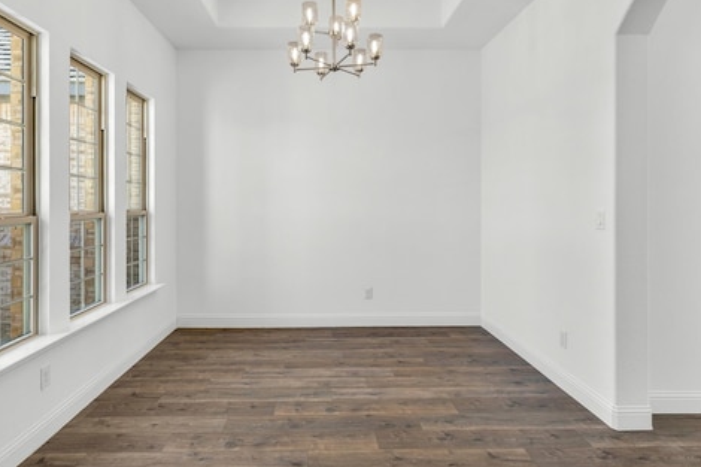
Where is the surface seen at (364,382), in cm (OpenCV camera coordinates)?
(10, 111, 398)

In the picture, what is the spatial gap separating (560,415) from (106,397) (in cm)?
298

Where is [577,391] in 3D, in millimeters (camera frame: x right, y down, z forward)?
(1515, 1054, 3658)

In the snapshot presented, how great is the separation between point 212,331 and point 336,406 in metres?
2.45

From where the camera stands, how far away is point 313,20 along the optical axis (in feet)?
11.3

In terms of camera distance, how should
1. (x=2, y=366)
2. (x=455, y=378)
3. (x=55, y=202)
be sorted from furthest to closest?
(x=455, y=378) → (x=55, y=202) → (x=2, y=366)

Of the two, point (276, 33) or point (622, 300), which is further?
point (276, 33)

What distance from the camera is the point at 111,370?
151 inches

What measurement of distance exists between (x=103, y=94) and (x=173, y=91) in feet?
5.60

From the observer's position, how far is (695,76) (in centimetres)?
327

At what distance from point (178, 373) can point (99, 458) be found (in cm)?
141

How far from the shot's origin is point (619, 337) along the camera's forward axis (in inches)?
127

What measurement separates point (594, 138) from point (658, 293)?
103cm

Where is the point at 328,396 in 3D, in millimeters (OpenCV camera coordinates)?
(-155, 1121, 3693)

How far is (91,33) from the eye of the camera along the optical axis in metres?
3.42

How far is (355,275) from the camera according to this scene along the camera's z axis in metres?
5.81

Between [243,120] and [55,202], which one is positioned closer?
[55,202]

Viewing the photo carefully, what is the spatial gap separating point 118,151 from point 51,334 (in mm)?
1571

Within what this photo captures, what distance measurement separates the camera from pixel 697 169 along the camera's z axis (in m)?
3.30

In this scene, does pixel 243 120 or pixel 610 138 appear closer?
pixel 610 138

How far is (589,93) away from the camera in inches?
135

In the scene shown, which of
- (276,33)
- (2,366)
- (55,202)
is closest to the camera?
(2,366)

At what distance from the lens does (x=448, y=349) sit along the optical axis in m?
4.91
